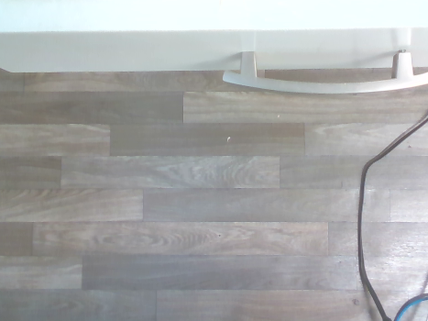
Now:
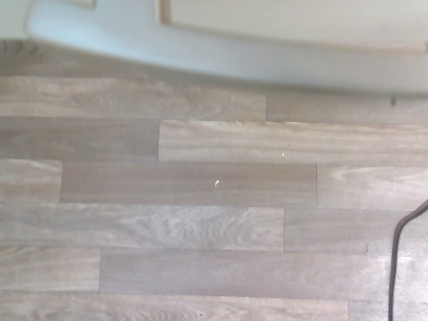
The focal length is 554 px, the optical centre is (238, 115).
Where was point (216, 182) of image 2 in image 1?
[228, 138]
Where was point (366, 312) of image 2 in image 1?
[341, 230]
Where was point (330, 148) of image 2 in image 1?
[314, 110]
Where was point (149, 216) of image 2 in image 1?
[178, 165]
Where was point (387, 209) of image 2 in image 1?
[357, 155]
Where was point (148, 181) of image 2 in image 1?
[176, 138]
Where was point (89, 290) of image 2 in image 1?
[135, 220]
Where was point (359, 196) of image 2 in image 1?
[336, 146]
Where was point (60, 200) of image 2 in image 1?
[110, 154]
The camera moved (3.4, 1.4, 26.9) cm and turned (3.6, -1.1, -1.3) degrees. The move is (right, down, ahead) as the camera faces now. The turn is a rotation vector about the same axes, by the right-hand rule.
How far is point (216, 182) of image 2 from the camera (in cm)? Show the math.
Same point in image 1: (228, 138)
Lens distortion: small
Without the rotation = (228, 138) rotated by (-3.6, 1.1, 1.3) degrees = (238, 173)
Parallax in x = 238 - 216 = 22 px
Pixels from centre = 238 - 238 = 0 px
Depth = (focal length * move right - pixels from centre * move ahead) / parallax = (554 * 3.4 - 0 * 26.9) / 22 = (1883.6 - 0) / 22 = 1883.6 / 22 = 85.6 cm
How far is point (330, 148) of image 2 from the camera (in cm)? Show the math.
Same point in image 1: (314, 110)
Lens distortion: small
Without the rotation = (314, 110) rotated by (-3.6, 1.1, 1.3) degrees = (325, 147)
Parallax in x = 325 - 330 = -5 px, too small to triangulate
Estimated depth: about 86.5 cm
